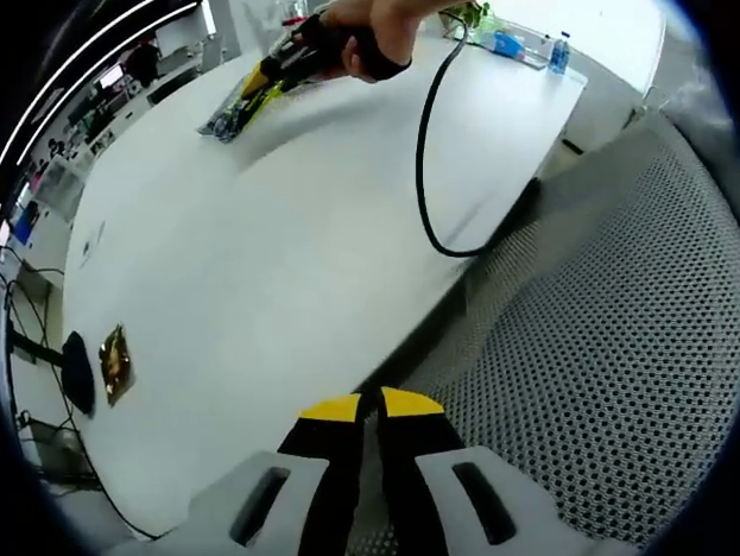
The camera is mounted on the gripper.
> So is the spot at pixel <510, 209> further from the camera than 30 cm, would you say?
no
> From the camera's point of view, is the spot at pixel <295, 155> or the spot at pixel <240, 340> farther away?
spot at pixel <295, 155>
> Along the viewing direction, how far away is the spot at pixel <389, 335> in cm?
14.2
> If you measured straight from the spot at pixel <485, 247> to the spot at pixel <295, 155> with a ruler, what would you get in cm?
19.3
> what is distance between the spot at pixel <240, 340> and the spot at pixel <273, 170>
In cm, please.
15.8
